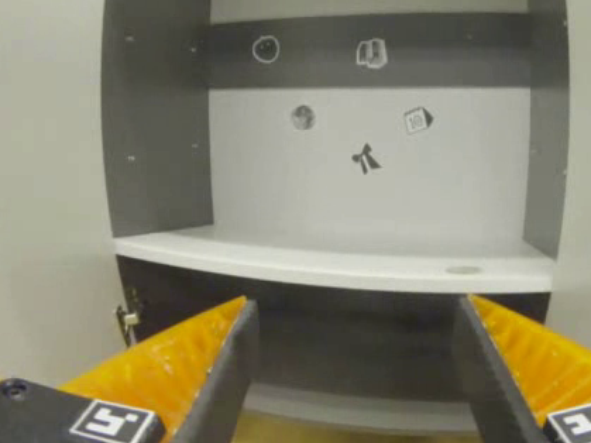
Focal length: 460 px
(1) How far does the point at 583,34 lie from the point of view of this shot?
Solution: Roughly 15.3 cm.
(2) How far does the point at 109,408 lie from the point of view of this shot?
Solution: Roughly 7.9 cm.
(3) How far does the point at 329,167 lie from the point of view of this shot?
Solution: Roughly 41.2 cm.
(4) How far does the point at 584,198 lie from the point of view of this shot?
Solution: Roughly 17.2 cm.
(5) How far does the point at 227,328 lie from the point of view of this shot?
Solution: Roughly 13.9 cm.
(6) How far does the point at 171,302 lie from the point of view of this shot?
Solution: Roughly 38.4 cm.
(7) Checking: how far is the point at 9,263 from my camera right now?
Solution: Its depth is about 23.7 cm.
